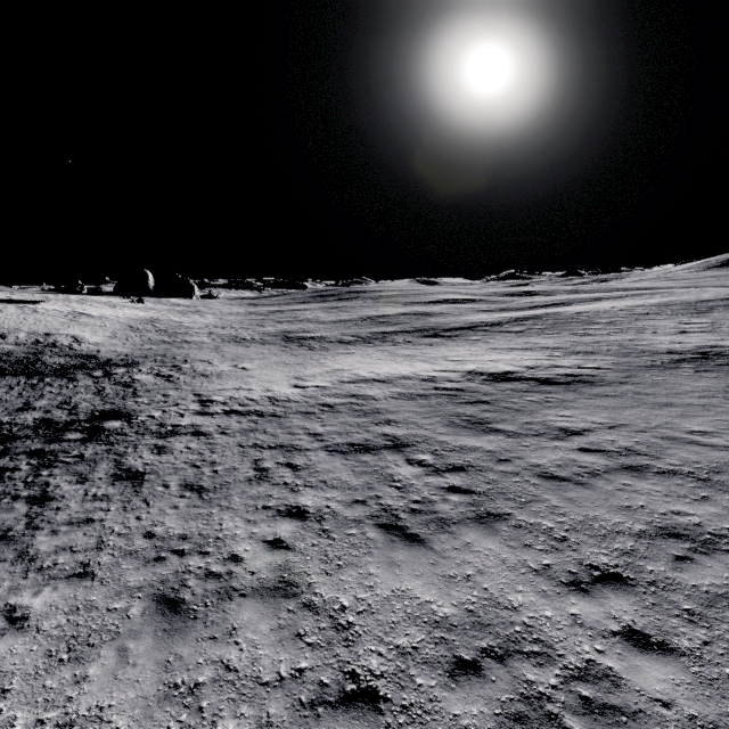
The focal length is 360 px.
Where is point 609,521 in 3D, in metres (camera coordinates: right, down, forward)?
(4.68, 2.99, 6.95)

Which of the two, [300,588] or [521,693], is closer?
[521,693]

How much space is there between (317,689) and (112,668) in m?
2.93

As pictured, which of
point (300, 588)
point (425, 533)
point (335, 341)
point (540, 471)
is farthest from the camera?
point (335, 341)

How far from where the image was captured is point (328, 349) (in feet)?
104

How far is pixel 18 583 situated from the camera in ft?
22.2

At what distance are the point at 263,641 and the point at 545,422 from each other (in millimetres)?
10287

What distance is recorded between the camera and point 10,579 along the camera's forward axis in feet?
22.7

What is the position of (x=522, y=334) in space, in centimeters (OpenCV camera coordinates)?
(1235, -236, 2853)

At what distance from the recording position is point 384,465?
10.1 metres

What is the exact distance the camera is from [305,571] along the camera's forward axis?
21.1ft

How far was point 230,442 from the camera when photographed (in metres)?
12.7

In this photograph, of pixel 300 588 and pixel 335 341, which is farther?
pixel 335 341

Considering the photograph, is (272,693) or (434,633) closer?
(272,693)

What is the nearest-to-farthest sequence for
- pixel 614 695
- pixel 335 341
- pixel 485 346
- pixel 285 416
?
pixel 614 695
pixel 285 416
pixel 485 346
pixel 335 341

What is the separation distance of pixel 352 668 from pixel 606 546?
472cm

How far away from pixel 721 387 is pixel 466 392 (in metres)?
8.76

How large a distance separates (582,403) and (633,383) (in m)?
3.23

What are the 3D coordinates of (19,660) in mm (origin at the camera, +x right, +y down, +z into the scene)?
(-4956, 4251, 5242)

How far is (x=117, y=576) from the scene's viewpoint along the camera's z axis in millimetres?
6703

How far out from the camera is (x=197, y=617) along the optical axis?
5.67m

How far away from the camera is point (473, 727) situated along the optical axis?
3.96 meters

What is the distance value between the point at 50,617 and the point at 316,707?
4.83m
